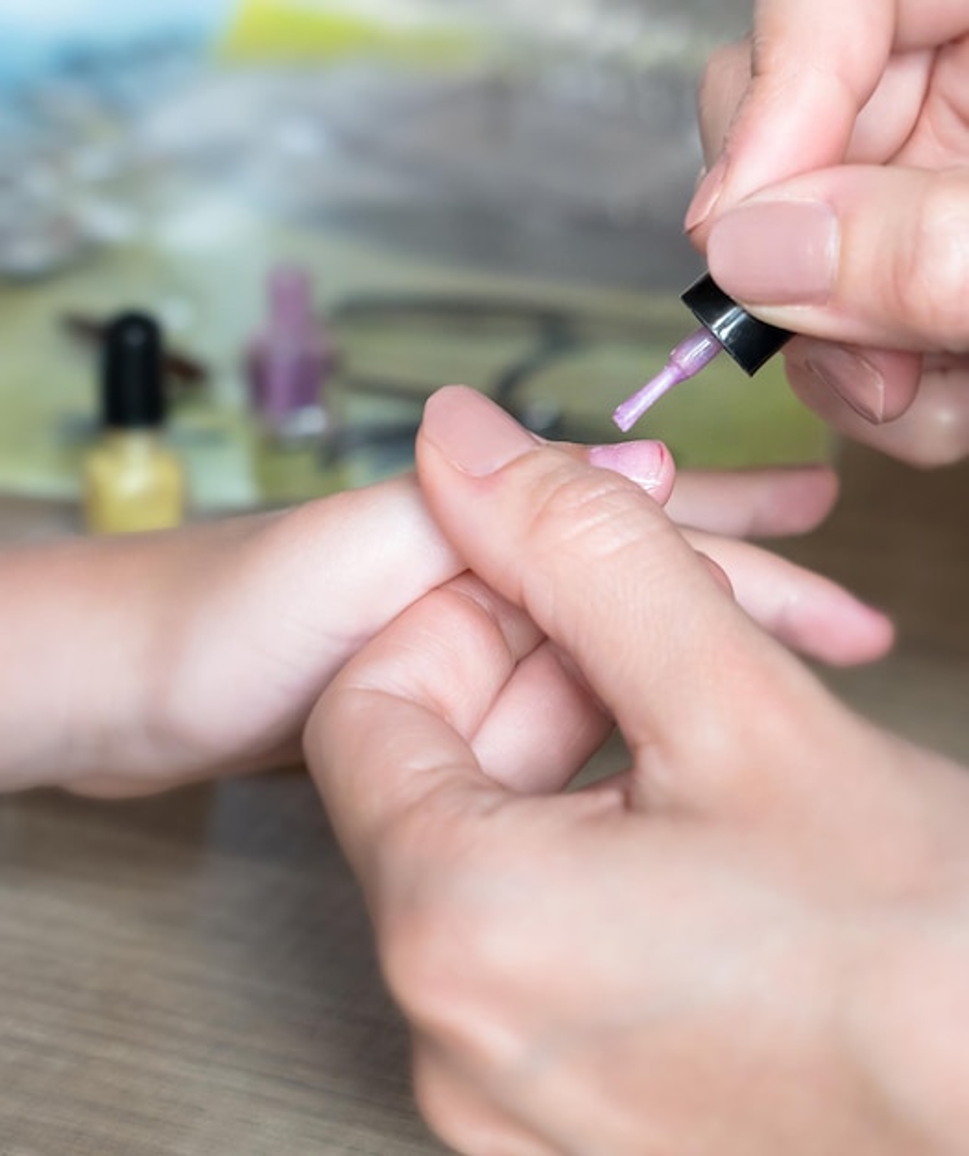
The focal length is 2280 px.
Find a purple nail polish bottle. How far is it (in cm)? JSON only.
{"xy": [290, 361], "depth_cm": 67.4}
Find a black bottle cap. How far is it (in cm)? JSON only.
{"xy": [133, 373], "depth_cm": 59.6}
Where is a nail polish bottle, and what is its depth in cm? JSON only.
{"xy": [131, 436], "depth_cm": 59.4}
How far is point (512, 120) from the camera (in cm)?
89.8
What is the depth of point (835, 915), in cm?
34.3
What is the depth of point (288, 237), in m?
0.839
